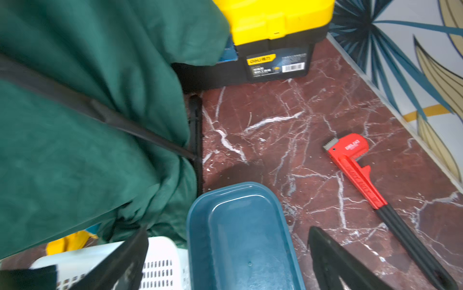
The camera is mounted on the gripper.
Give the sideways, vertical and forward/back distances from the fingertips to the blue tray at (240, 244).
right 0.9 inches, down 8.1 inches and forward 5.2 inches
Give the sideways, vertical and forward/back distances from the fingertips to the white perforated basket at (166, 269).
left 3.5 inches, down 6.7 inches and forward 2.8 inches
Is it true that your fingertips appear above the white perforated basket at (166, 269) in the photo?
yes
